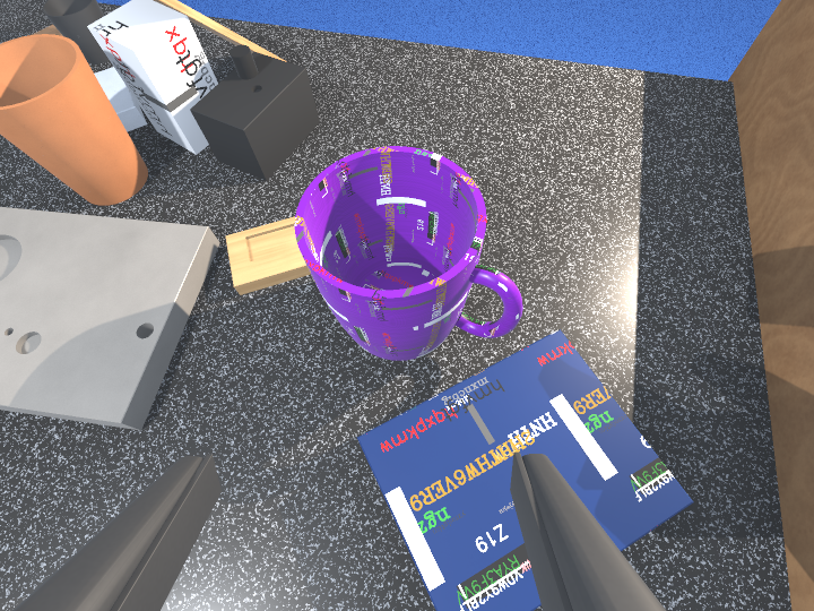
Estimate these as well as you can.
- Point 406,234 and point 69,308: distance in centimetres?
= 24
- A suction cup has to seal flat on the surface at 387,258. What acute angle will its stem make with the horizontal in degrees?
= 10
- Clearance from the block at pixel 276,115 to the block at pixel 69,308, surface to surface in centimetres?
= 7
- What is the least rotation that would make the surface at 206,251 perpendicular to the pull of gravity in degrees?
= 90
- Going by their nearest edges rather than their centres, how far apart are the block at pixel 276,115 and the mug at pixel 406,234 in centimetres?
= 13
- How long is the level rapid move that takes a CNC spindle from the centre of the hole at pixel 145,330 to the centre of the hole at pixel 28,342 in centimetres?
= 8
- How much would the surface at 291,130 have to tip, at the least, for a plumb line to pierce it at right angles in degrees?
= 90
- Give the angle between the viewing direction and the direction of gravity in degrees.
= 28
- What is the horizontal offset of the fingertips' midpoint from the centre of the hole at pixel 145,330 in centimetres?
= 20
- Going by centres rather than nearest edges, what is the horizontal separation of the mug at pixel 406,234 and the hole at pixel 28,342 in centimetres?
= 25
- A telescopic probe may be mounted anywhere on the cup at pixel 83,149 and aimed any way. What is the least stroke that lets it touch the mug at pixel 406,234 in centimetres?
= 20
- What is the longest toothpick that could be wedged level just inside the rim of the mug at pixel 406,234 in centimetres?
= 9
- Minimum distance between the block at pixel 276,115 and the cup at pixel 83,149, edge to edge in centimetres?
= 6
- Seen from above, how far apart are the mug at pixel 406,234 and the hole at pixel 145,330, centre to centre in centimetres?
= 17
